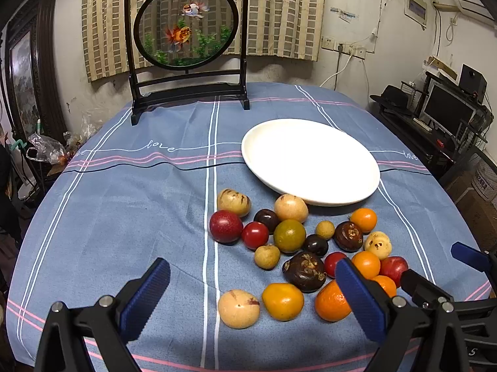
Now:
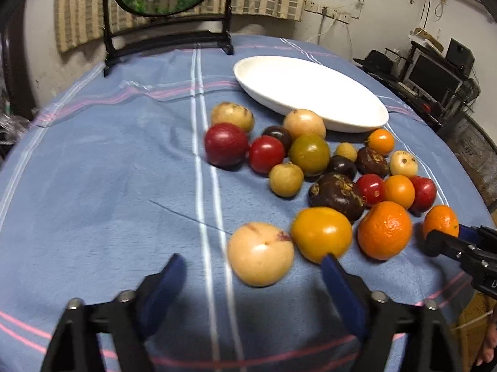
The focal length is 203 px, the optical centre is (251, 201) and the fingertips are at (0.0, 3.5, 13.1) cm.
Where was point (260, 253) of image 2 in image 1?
[235, 311]
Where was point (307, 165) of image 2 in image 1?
[284, 247]
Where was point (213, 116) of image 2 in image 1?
[218, 201]
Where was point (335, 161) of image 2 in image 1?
[309, 240]
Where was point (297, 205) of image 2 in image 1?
[274, 275]
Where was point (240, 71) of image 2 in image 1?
[246, 145]
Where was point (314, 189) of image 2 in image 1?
[286, 266]
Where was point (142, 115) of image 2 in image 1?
[165, 189]
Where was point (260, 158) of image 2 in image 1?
[250, 239]
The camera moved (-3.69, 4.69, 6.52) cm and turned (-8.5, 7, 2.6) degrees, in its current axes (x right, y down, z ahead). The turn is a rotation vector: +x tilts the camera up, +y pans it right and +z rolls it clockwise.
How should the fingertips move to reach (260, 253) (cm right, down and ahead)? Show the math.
Same point in image 1: (235, 311)
Lens distortion: too large to triangulate
Estimated depth ≈ 10.9 cm
Right of the camera = (x - centre x) * depth / focal length = (260 - 251) * 10.9 / 203 = 0.5 cm
Down from the camera = (y - centre y) * depth / focal length = (253 - 201) * 10.9 / 203 = 2.8 cm
From the fingertips = (right, down, depth) - fingertips = (0.5, 2.8, 10.9) - (0.0, 3.5, 13.1) = (0.5, -0.7, -2.2) cm
Between the fingers? maybe
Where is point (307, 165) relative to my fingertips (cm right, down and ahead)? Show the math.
Same point in image 1: (284, 247)
Lens distortion: small
Without the rotation = (284, 247) rotated by (8.5, -7, -2.6) degrees = (260, 215)
Parallax in y = 215 - 165 = 50 px
Pixels from centre = 215 - 201 = 14 px
Depth = (focal length * move down - pixels from centre * move ahead) / parallax = (203 * 4.69 - 14 * 6.52) / 50 = (952.07 - 91.28) / 50 = 860.79 / 50 = 17.2 cm
Right of the camera ≈ 4.9 cm
Down from the camera ≈ -3.1 cm
From the fingertips = (right, down, depth) - fingertips = (4.9, -3.1, 17.2) - (0.0, 3.5, 13.1) = (4.9, -6.6, 4.1) cm
Between the fingers? no
